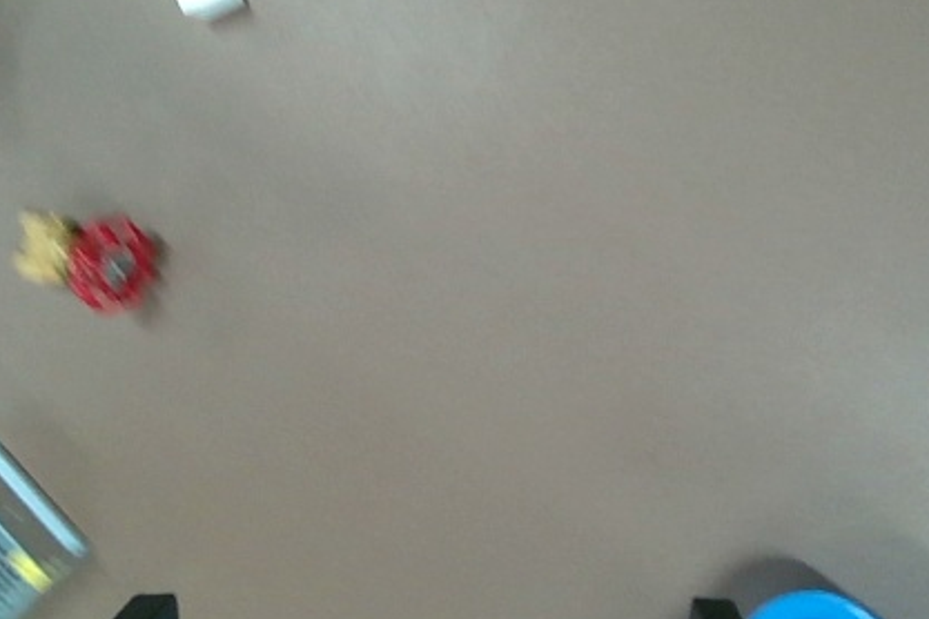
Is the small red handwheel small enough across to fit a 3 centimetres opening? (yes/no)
no
